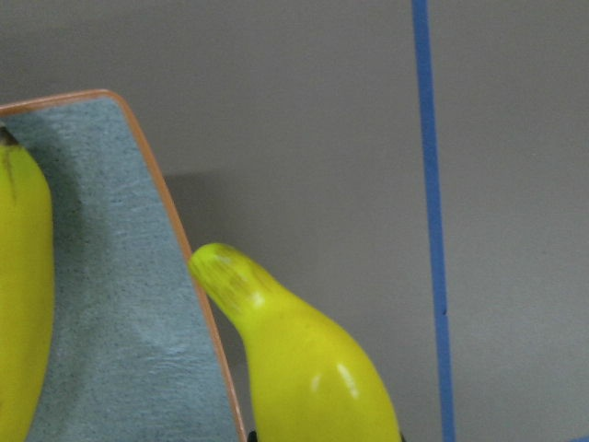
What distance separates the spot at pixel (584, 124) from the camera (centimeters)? Looks like 29.3 cm.
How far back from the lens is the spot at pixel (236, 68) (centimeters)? The spot at pixel (236, 68) sits about 24.5 cm away.
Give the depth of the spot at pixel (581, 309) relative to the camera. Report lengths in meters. Close to 0.321 m.
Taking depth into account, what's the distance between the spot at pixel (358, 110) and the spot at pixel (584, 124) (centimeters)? About 16.4 cm, straight-line.
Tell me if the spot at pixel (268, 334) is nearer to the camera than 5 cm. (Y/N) N
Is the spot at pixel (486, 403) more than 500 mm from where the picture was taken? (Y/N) N
